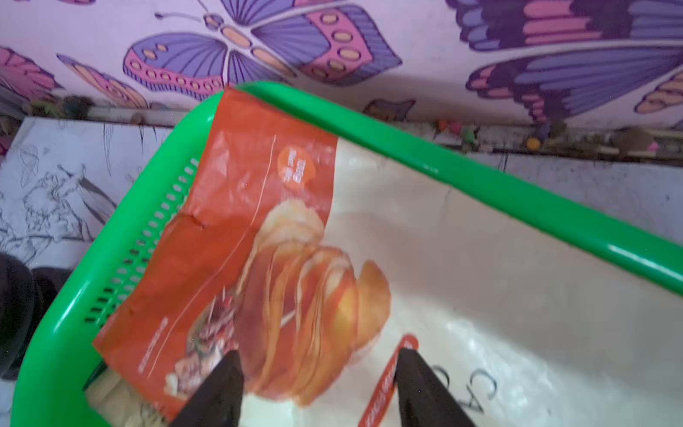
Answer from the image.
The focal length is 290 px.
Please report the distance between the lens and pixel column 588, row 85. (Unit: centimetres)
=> 21.4 cm.
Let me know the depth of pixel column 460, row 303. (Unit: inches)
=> 5.7 in.
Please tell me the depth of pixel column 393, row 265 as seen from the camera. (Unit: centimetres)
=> 15.6 cm.
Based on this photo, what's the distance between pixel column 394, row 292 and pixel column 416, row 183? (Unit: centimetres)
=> 5.4 cm.
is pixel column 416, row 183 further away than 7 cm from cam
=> Yes.
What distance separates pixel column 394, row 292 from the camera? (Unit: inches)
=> 6.1 in.
